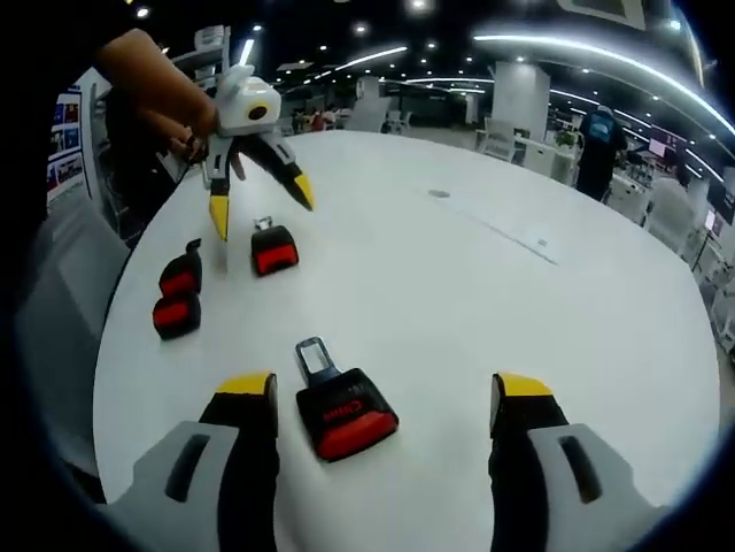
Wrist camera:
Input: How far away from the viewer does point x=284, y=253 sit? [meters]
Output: about 0.251 m
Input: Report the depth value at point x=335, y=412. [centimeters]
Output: about 12.0 cm
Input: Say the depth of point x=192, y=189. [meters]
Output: about 0.652 m
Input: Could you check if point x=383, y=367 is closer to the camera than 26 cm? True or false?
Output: true
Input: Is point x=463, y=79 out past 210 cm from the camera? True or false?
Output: true
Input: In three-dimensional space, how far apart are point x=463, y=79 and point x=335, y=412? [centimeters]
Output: about 646.6 cm
